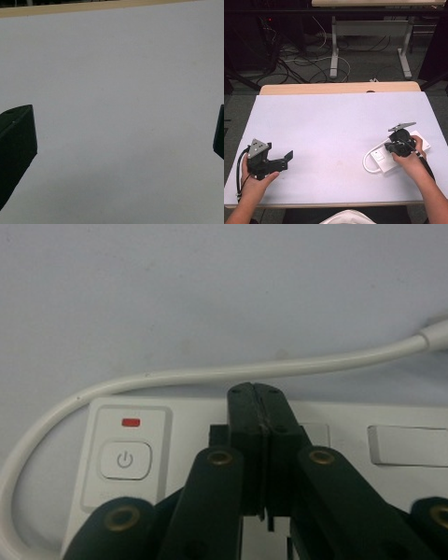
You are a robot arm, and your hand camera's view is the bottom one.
Query: How far away from the viewer does the surface at x=388, y=427 sit?
[1] 0.062m
[2] 0.035m
[3] 0.110m
Result: [3]
Query: Figure out whether the surface at x=233, y=455 or the surface at x=364, y=443 is nearer the camera.
[1] the surface at x=364, y=443
[2] the surface at x=233, y=455
Result: [2]
Query: So how far is the power button at pixel x=125, y=459 from the surface at x=388, y=427?
[1] 0.096m
[2] 0.331m
[3] 0.052m
[4] 0.178m
Result: [1]
Query: depth from camera for the surface at x=139, y=410
[1] 0.115m
[2] 0.183m
Result: [1]
